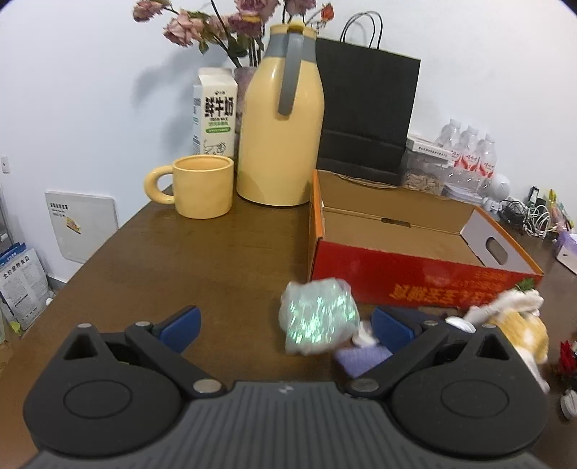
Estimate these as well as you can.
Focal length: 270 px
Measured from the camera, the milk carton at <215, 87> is 0.429 meters away.
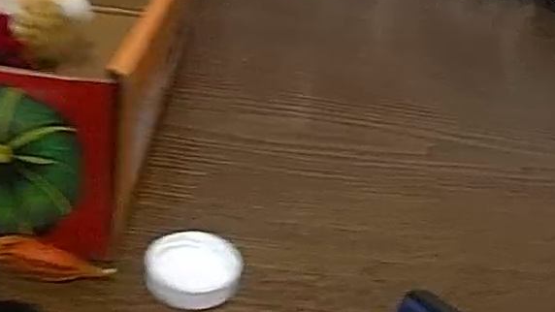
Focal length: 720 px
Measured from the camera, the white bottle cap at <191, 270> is 0.228 meters away.
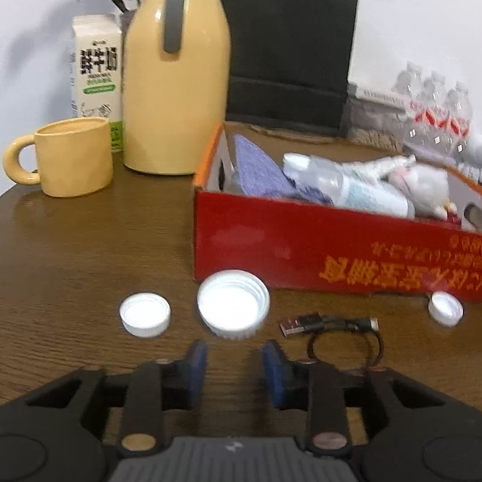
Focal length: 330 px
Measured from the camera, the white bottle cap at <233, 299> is 0.200 meters away.
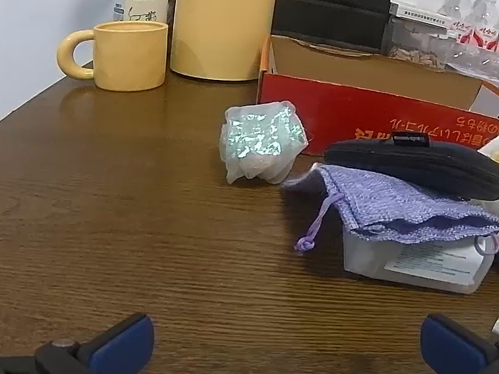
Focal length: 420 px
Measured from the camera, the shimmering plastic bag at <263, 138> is 0.285 meters away.
